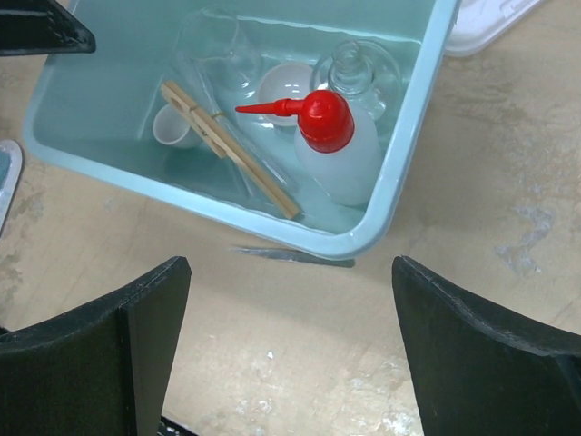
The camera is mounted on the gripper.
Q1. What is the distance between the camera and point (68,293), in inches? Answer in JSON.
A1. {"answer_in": 17.6}

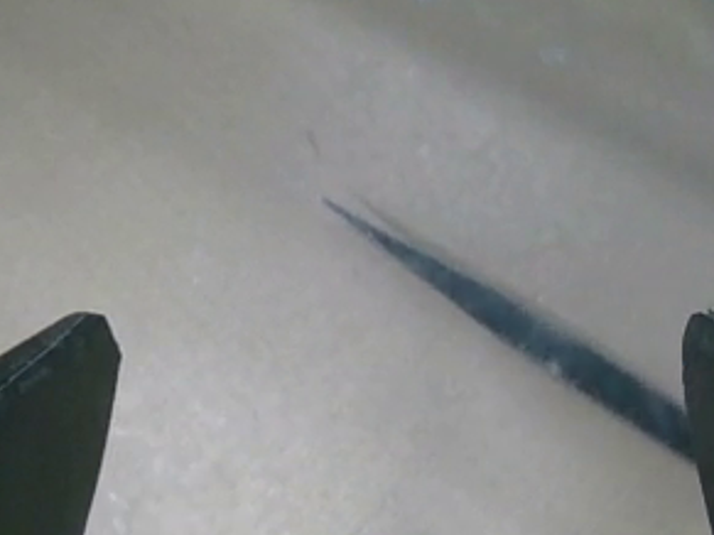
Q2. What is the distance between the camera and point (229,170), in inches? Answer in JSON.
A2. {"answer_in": 10.5}

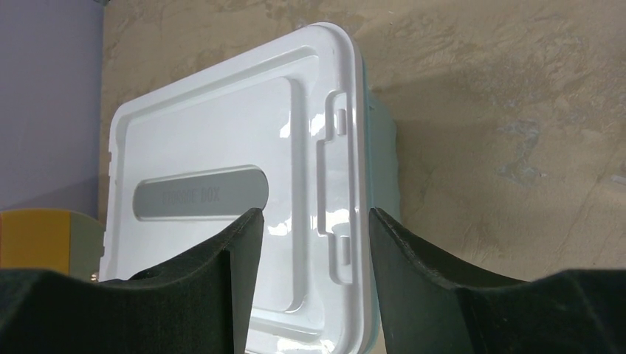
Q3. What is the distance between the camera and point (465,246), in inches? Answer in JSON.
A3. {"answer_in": 11.4}

